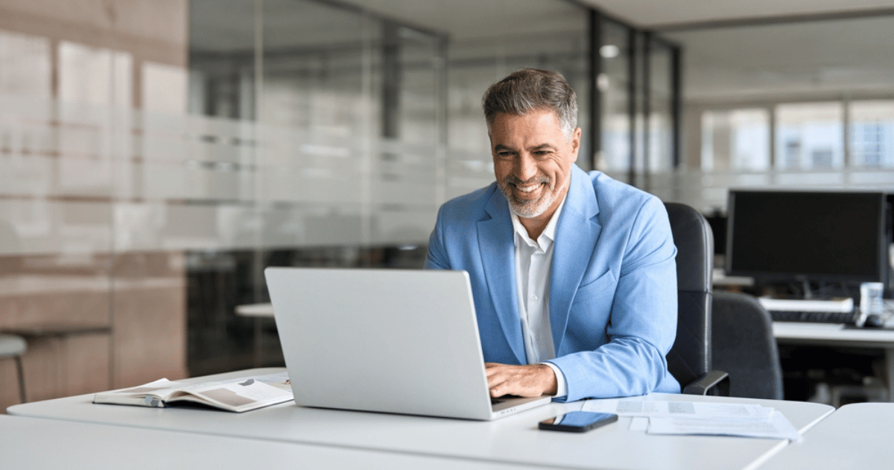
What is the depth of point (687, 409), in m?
1.533
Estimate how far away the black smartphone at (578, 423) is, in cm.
138.5
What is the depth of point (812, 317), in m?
3.508
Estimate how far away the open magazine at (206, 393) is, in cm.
168.3
